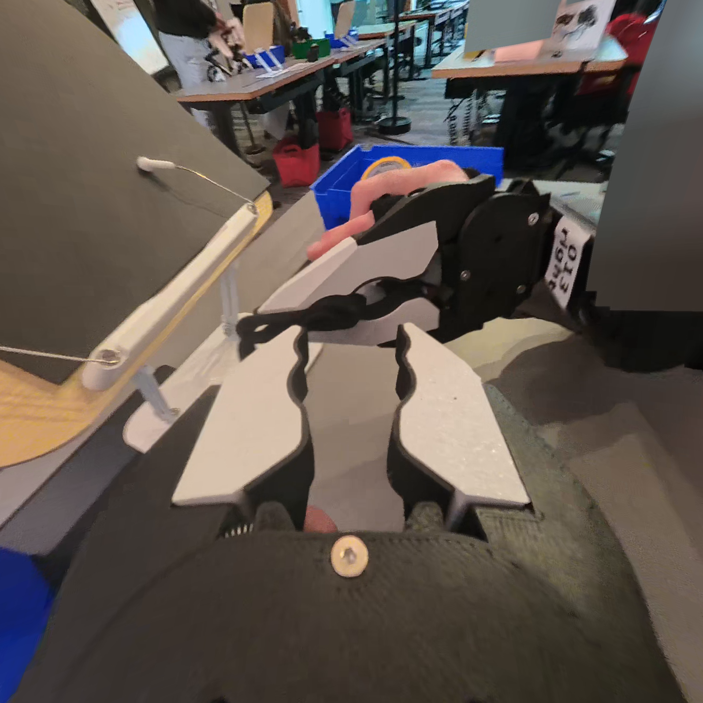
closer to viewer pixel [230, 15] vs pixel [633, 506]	pixel [633, 506]
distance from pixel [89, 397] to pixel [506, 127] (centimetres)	201
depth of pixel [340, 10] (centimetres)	258
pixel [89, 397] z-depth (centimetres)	18
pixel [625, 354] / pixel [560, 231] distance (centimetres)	7
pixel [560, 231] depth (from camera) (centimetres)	15
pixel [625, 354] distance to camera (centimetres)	11
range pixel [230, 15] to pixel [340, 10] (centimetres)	168
